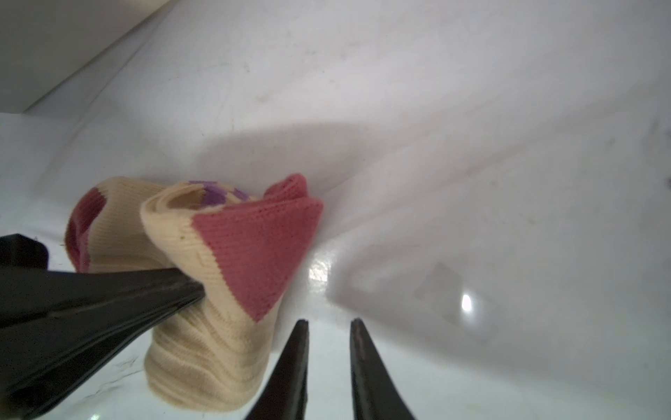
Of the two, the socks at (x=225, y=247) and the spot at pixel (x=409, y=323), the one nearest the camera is the socks at (x=225, y=247).
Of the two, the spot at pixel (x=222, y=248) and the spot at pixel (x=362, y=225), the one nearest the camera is the spot at pixel (x=222, y=248).
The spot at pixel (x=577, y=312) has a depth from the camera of 0.08 m.
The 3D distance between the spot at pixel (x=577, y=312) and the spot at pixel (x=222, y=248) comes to 0.12 m.
